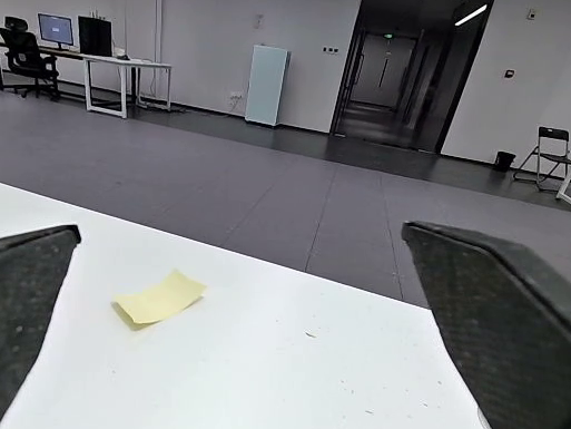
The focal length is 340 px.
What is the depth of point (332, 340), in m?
0.34
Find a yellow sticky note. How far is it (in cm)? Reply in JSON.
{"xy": [159, 295], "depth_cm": 36.2}
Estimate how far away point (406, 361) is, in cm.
33.1
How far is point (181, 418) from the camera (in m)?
0.24
